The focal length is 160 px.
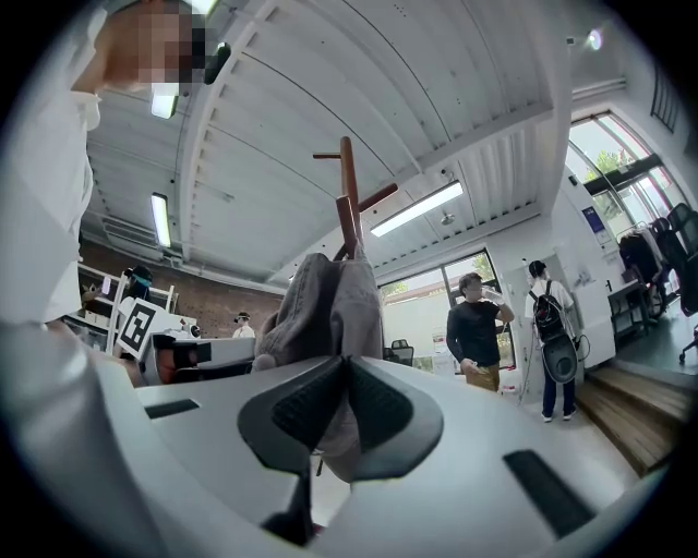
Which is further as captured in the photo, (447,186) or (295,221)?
(295,221)

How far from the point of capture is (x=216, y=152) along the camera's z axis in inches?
46.83

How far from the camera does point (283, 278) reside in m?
4.13

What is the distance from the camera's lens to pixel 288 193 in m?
1.87

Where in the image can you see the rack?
(350, 207)

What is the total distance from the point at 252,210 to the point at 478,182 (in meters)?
3.15

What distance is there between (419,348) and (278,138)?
12.951 ft

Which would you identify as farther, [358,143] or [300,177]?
[300,177]

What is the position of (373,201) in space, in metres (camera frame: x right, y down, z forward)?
(0.049, -0.147, 0.302)

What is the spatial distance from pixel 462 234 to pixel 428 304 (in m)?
1.55

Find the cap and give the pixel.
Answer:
[322,305]

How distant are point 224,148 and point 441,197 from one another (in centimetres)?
234.3

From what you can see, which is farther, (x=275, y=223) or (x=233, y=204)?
(x=275, y=223)

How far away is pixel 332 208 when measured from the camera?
2.19 metres

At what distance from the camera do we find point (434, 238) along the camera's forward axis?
2.94 m

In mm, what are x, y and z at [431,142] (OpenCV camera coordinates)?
(850, -1384, 1309)

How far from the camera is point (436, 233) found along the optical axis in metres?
2.81

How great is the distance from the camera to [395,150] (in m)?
1.43

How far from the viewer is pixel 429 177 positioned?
1714 millimetres
